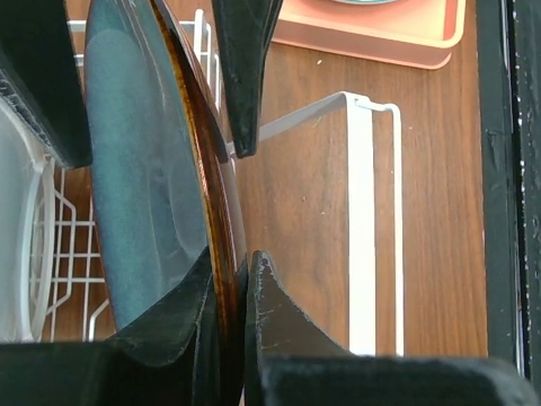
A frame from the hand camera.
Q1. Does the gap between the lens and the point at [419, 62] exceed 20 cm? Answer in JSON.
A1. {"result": true}

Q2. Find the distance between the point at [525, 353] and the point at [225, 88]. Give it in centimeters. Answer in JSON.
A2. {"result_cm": 42.5}

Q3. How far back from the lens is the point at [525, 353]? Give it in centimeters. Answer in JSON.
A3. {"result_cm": 41.1}

